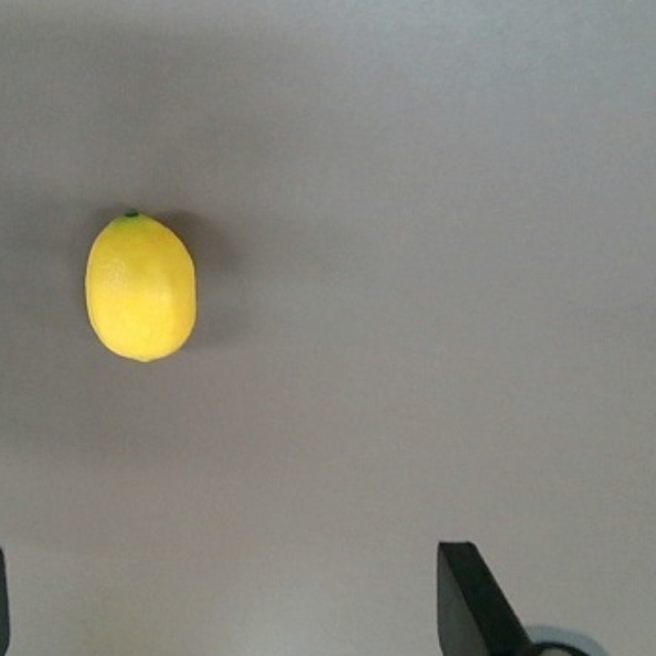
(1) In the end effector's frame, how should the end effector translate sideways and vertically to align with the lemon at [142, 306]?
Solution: left: 5.8cm, up: 2.3cm
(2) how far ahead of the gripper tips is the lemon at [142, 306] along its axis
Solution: 24.8cm
